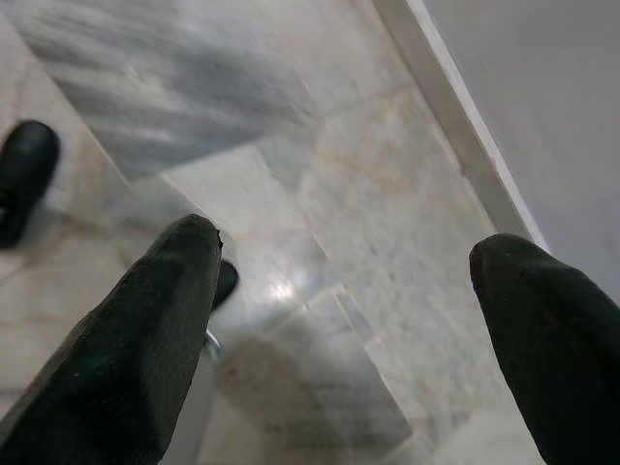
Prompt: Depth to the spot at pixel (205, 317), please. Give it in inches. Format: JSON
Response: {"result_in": 3.5}

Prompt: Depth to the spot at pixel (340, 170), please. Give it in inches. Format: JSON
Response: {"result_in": 25.9}

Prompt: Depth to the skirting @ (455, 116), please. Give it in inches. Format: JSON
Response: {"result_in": 25.0}

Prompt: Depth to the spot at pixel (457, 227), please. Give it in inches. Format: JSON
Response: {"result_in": 27.6}

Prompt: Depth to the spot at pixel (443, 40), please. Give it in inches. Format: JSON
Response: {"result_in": 22.8}

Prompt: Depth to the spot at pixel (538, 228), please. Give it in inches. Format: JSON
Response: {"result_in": 25.0}

